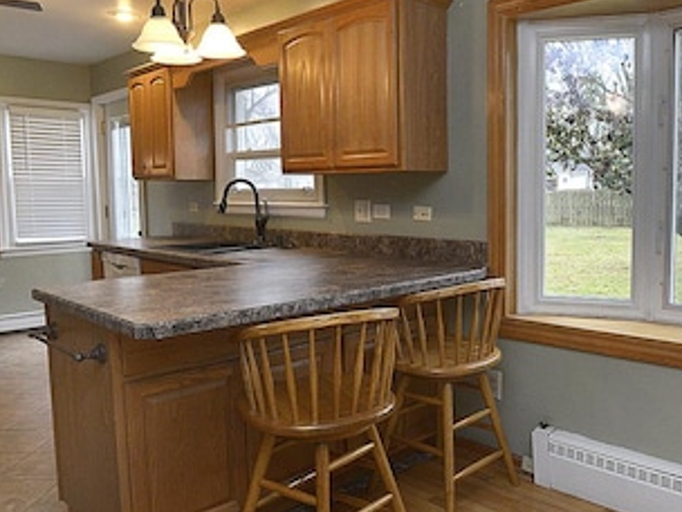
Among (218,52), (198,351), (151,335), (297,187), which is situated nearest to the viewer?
(151,335)

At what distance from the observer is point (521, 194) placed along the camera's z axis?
2.83 metres

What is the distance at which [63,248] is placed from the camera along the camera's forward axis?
22.4 feet

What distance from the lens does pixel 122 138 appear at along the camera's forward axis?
21.9 feet

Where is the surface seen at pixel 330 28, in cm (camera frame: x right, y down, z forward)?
(-2, -112, 323)

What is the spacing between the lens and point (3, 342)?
6.28 meters

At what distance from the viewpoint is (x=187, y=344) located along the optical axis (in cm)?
223

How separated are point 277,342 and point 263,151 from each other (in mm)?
2403

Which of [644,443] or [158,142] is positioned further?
[158,142]

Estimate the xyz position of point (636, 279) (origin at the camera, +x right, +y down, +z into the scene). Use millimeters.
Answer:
(1306, 103, 2585)

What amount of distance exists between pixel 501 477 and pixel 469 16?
2.13 meters

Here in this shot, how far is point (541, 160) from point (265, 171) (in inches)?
87.6

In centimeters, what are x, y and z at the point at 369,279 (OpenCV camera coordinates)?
(13, 10, 258)

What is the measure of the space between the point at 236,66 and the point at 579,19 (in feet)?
8.15

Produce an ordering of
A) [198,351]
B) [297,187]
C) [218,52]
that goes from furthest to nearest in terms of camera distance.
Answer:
1. [297,187]
2. [218,52]
3. [198,351]

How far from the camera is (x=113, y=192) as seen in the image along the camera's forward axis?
6787mm

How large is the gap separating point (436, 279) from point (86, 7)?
3.42m

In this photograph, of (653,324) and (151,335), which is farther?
(653,324)

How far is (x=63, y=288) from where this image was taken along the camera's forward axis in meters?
2.57

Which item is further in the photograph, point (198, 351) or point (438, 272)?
point (438, 272)

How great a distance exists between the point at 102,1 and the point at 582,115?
332cm

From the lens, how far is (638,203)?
255 centimetres

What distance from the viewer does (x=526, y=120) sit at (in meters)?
2.82
